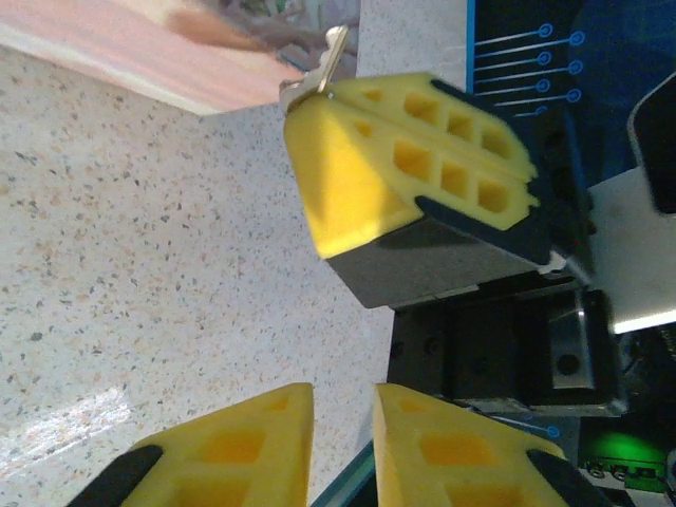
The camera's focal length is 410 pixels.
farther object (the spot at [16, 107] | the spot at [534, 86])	the spot at [534, 86]
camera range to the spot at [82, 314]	167 millimeters
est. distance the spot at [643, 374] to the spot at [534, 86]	521 millimeters
